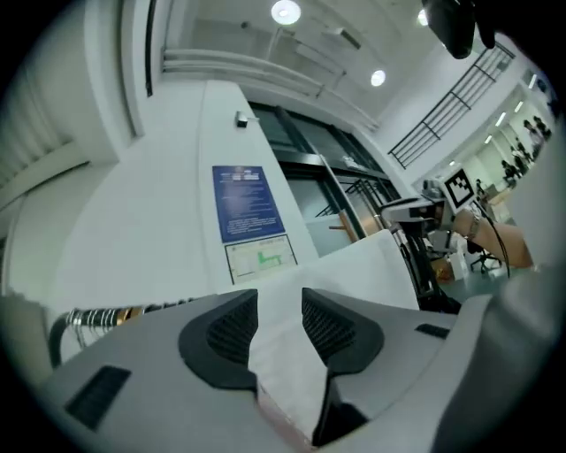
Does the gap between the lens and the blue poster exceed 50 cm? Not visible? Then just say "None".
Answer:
yes
